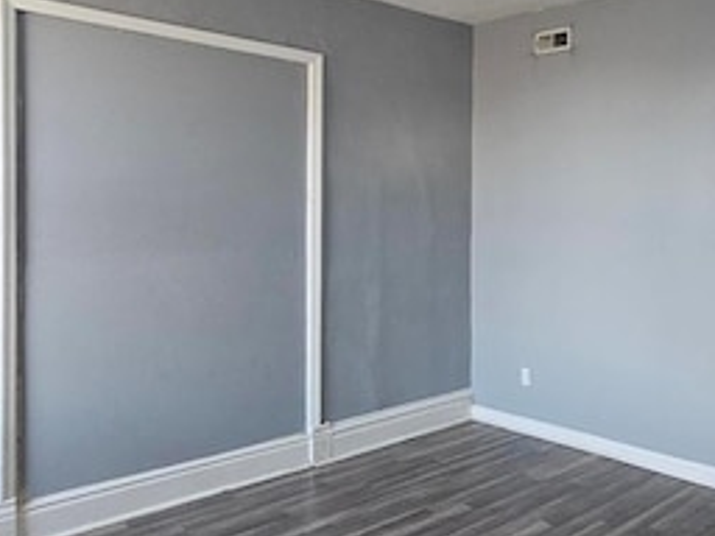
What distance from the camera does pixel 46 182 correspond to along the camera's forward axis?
3652 mm

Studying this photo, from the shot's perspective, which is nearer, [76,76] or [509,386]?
[76,76]

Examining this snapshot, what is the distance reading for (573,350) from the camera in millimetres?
4476

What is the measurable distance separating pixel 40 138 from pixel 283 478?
2101 millimetres

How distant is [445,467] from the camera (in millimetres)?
4338

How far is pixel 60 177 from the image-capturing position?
12.1ft

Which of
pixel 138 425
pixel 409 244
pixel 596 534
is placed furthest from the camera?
pixel 409 244

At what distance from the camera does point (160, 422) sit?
4.04 meters

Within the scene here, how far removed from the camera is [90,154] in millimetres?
3738

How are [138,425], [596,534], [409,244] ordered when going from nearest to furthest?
[596,534], [138,425], [409,244]

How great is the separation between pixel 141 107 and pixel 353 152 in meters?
1.22

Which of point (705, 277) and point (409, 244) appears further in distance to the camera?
point (409, 244)

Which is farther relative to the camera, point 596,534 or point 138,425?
point 138,425

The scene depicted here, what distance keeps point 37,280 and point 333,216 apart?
152 centimetres

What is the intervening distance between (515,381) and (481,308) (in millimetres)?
552

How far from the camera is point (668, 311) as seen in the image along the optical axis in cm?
389

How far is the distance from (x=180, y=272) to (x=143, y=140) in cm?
66

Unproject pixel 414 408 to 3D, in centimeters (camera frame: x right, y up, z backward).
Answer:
(40, -91, -492)

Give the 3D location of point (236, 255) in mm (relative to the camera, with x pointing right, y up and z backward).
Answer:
(-594, 74, -4178)

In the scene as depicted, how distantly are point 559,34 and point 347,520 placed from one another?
2.98 m

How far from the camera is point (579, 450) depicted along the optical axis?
4.44 m

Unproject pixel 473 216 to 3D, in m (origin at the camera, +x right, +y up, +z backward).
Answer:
(0.82, 0.36, -5.11)

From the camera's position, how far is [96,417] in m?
3.87
